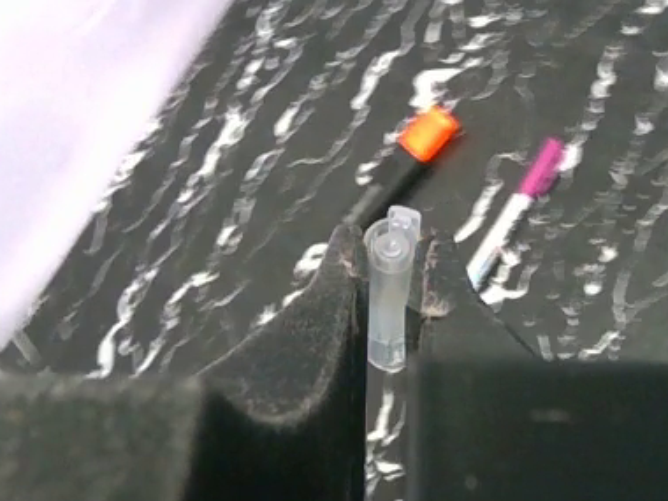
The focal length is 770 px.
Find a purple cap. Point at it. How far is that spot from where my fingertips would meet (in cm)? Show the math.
Where the fingertips would meet: pixel (398, 246), depth ≈ 14.9 cm
Purple cap: pixel (544, 169), depth ≈ 47.9 cm
Ahead = object depth - fingertip depth = 47.9 - 14.9 = 33.0 cm
Right of the fingertips ≈ 7.4 cm
Down from the fingertips ≈ -0.9 cm
Straight-line distance = √(ahead² + right² + down²) = √(33.0² + 7.4² + (-0.9)²) = 33.8 cm
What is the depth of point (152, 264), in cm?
61.3
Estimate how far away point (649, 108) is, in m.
0.464
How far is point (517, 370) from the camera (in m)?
0.035
